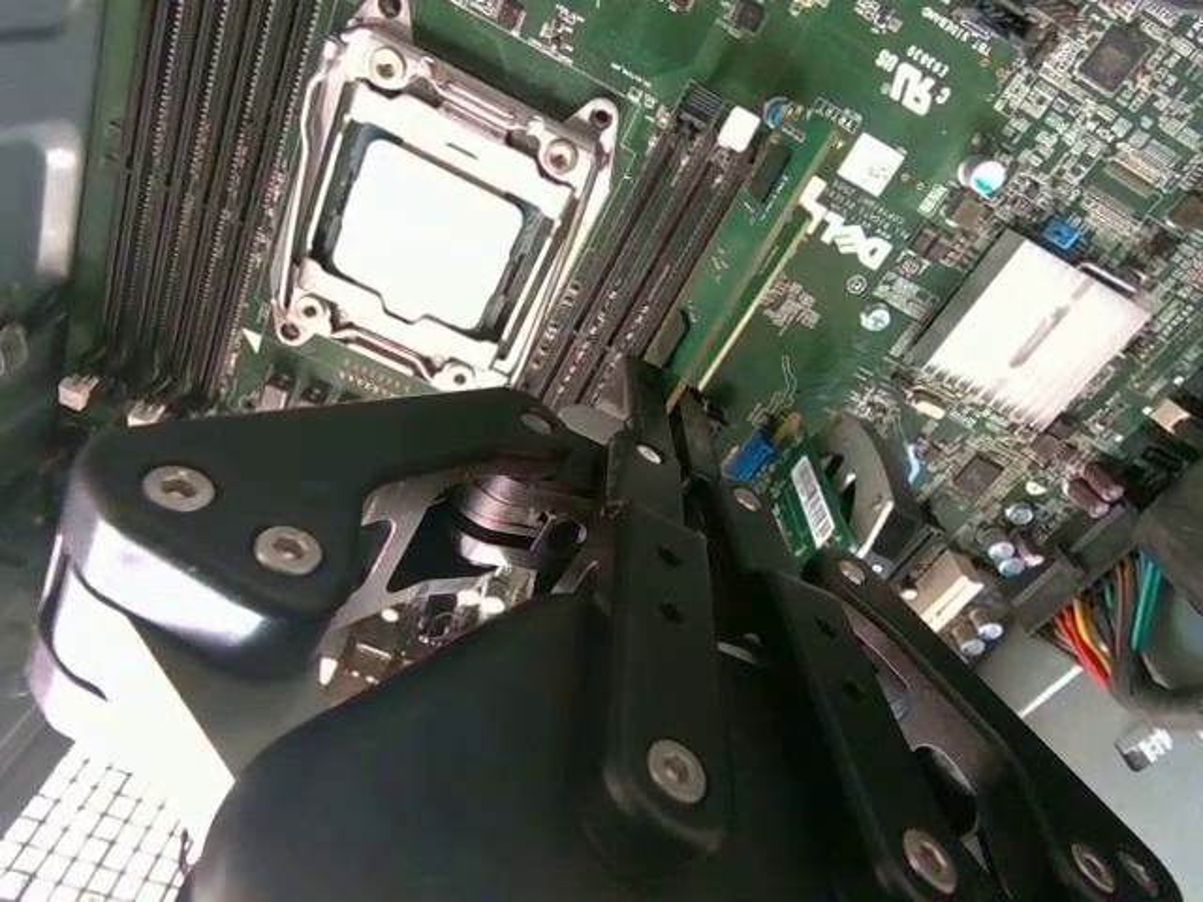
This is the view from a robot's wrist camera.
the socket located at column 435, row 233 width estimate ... 7.7 cm
